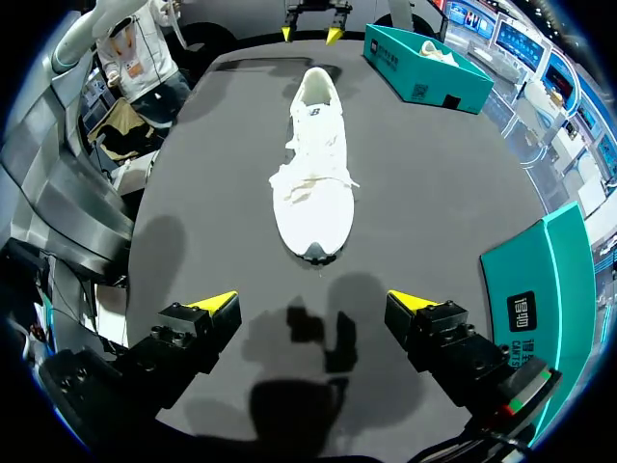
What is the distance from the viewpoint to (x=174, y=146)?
1.237 feet

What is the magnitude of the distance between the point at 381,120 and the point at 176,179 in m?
0.435

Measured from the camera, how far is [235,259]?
0.265 m

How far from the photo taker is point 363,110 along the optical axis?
394mm

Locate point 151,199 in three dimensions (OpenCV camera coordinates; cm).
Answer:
(-32.5, -4.6, 31.7)

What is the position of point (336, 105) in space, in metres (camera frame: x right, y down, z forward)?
(0.036, -0.176, 0.272)

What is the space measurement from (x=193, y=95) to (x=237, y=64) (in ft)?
0.758

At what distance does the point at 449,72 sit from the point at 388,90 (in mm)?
184

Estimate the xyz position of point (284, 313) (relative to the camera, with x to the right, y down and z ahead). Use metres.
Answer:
(-0.035, 0.114, 0.234)

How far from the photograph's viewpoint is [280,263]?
261 millimetres

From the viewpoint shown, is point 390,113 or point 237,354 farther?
point 390,113

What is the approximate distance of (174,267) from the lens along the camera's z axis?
0.851 ft

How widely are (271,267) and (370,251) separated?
133 millimetres

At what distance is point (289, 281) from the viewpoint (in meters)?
0.252

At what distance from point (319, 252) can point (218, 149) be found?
29.6 cm

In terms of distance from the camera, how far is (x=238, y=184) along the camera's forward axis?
31.8cm

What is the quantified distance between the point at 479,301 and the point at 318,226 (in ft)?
0.909

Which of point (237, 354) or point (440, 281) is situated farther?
point (440, 281)

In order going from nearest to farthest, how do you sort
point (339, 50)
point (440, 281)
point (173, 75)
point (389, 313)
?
point (389, 313) < point (440, 281) < point (339, 50) < point (173, 75)

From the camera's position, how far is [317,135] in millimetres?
245

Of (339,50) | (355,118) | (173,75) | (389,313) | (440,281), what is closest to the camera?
(389,313)

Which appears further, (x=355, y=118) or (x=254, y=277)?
(x=355, y=118)

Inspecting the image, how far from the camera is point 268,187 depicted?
31.2cm
